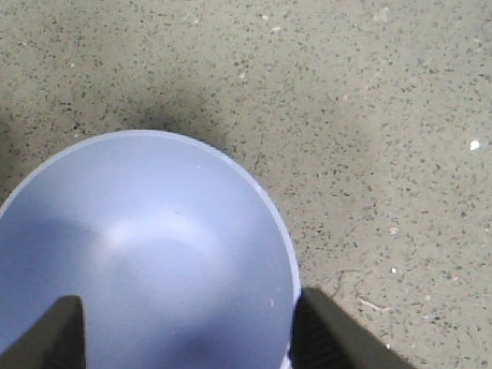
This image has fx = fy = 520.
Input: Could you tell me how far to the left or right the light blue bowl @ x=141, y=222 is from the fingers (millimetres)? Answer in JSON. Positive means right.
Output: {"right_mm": -28}
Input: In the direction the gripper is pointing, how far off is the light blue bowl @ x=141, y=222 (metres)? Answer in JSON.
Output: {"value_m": 0.181}
